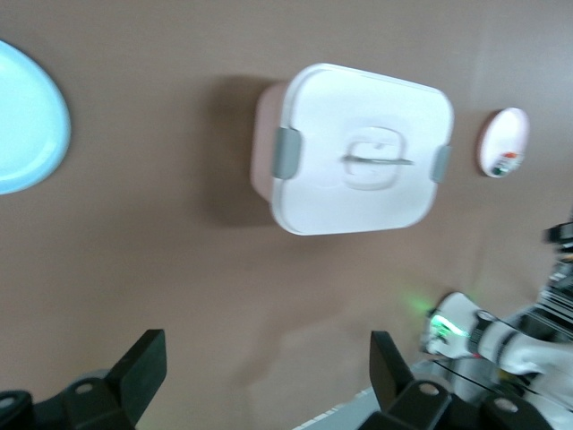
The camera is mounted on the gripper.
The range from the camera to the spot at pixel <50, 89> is 0.423 metres.
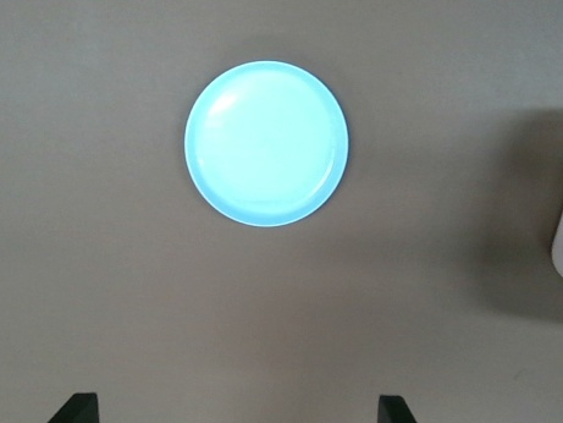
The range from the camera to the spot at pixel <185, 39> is 0.540 metres.
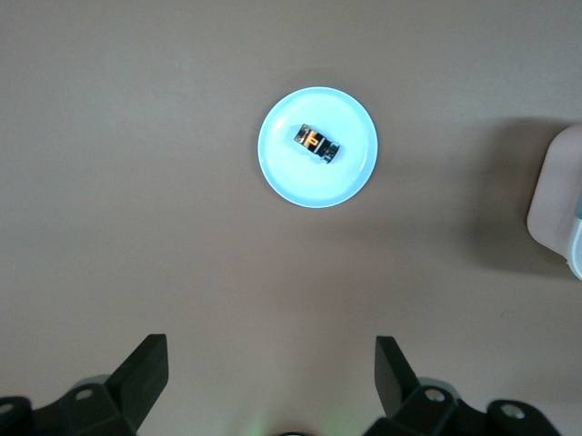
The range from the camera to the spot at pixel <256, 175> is 0.580 metres.
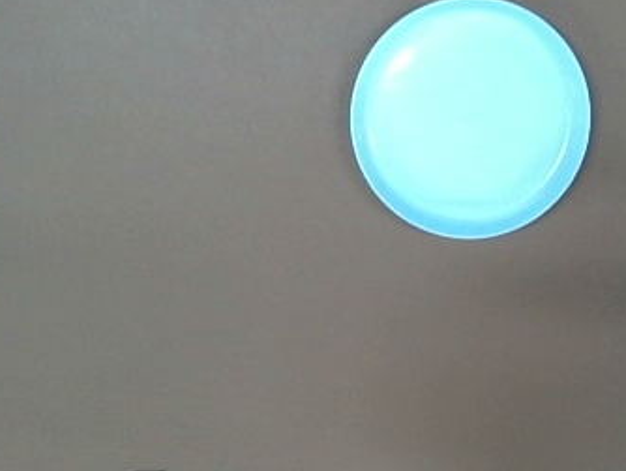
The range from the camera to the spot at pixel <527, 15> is 0.529 metres.
